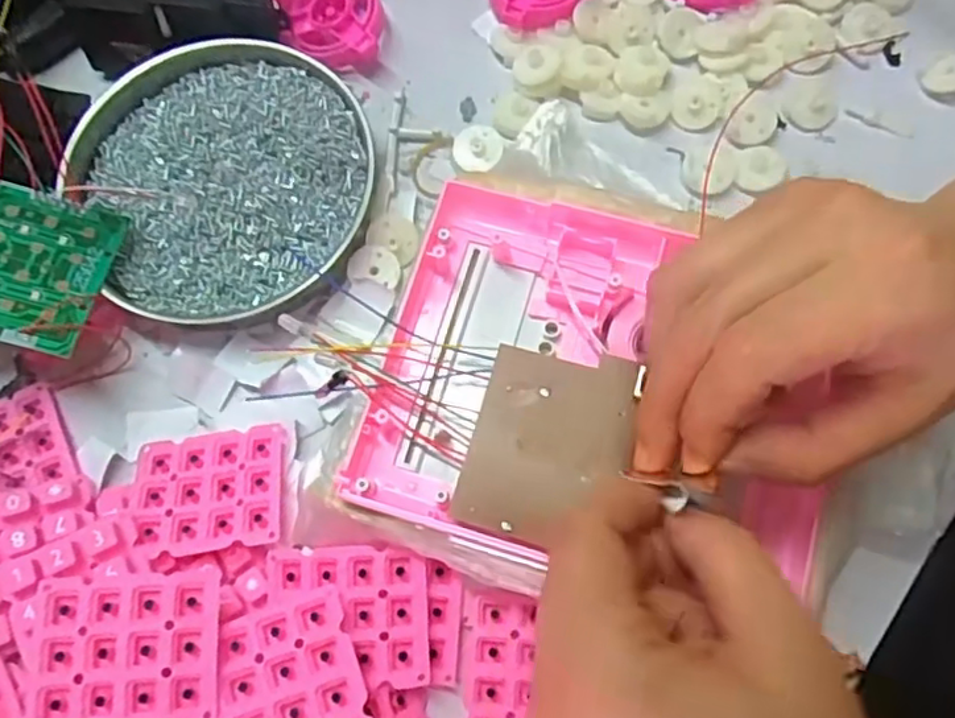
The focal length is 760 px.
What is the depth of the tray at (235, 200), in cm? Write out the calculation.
Edge pixels: (57, 182), (376, 182)
Actual span ≈ 14.3 cm
Span in the image = 376 − 57 = 319 px
Distance from the camera = focal length × actual span / span in the image = 760 × 14.3 / 319 = 34.1 cm
